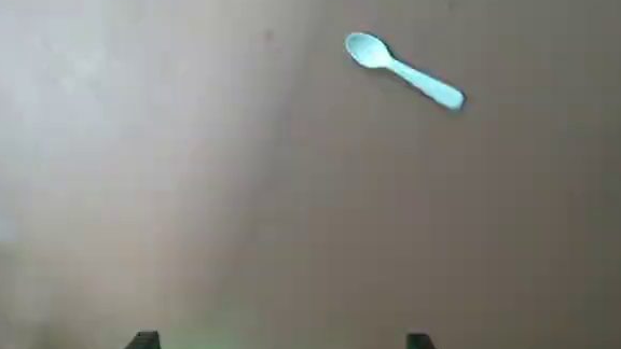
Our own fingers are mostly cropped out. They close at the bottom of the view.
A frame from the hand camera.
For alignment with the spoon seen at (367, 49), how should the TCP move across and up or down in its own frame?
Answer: 75mm right, then 184mm up
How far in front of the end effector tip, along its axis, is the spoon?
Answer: 364mm
